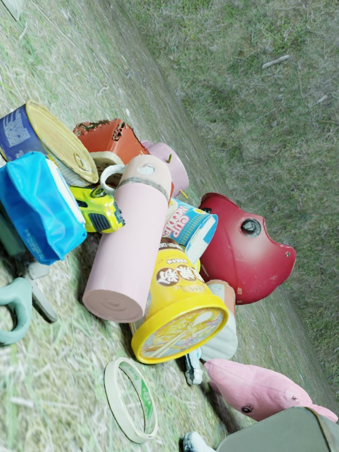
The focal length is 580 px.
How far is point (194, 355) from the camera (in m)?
0.801
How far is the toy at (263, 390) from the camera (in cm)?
82.3
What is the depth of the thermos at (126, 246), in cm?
64.7
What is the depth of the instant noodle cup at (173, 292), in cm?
68.8
